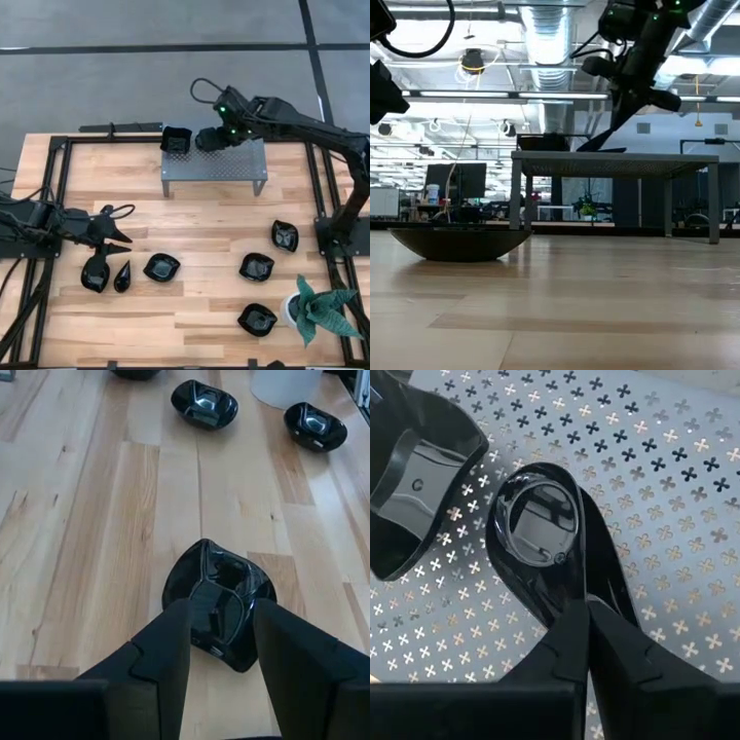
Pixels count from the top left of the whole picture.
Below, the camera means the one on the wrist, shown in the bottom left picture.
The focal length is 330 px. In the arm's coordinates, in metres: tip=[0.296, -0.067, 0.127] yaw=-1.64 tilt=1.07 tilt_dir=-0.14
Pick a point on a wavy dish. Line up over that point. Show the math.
Wavy dish: at (217, 601)
Spot straight below the gripper: (182, 727)
Gap right in the image ≈ 0.018 m
Gap up in the image ≈ 0.071 m
Image right, in the arm's axes = (cos(yaw), sin(yaw)) = (cos(-1.64), sin(-1.64)) = (-0.069, -0.998)
Image up, in the arm's axes = (-sin(yaw), cos(yaw)) = (0.998, -0.069)
Move = gap right * image right + gap up * image up = 0.018 * (-0.069, -0.998) + 0.071 * (0.998, -0.069) = (0.070, -0.023) m
Goal = tip + move = (0.296, -0.067) + (0.070, -0.023) = (0.366, -0.090) m
Length of the move = sqrt(0.070^2 + (-0.023)^2) = 0.074 m
Lined up before moving (within 0.02 m)? 0.074 >= 0.02, so no
